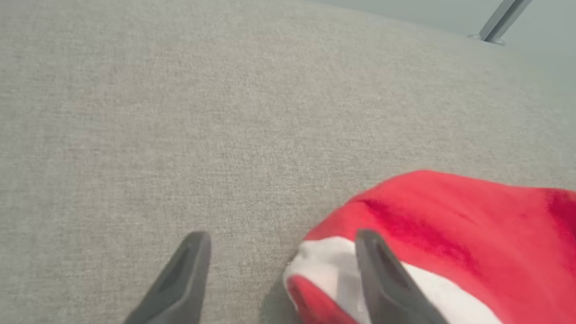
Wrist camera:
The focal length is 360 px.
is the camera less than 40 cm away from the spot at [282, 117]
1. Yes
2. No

1.

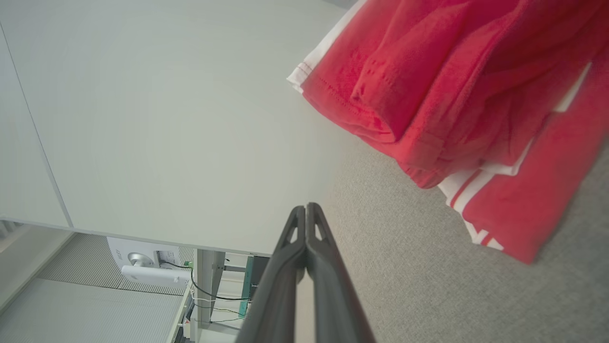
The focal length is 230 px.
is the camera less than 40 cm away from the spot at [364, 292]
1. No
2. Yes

2.

